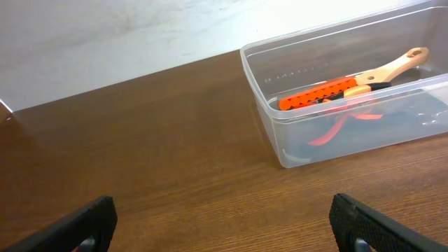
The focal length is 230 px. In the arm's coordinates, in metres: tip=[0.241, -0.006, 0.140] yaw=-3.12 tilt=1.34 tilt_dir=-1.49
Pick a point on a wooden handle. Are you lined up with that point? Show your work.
Wooden handle: at (383, 73)
Where the gripper would land, going straight down: below the picture
Error right in the picture ≈ 0.225 m
Error up in the picture ≈ 0.274 m
Picture right, in the arm's axes = (cos(yaw), sin(yaw)) = (cos(-3.12), sin(-3.12)) = (-1.000, -0.022)
Picture up, in the arm's axes = (-sin(yaw), cos(yaw)) = (0.022, -1.000)
Move = error right × picture right + error up × picture up = 0.225 × (-1.000, -0.022) + 0.274 × (0.022, -1.000) = (-0.219, -0.279) m
Target = tip + move = (0.241, -0.006) + (-0.219, -0.279) = (0.022, -0.285) m
Length of the move = √((-0.219)² + (-0.279)²) = 0.355 m
Lined up (within 0.02 m)? 0.355 ≥ 0.02, so no
